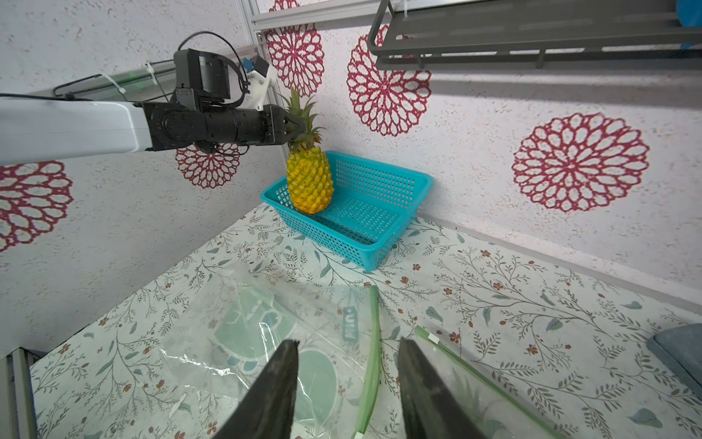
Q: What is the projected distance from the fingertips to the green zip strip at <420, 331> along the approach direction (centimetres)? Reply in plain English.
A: It's 19.3 cm.
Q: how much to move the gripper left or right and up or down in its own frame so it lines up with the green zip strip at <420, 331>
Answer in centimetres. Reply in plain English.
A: Go 10.6 cm to the right and 21.9 cm down.
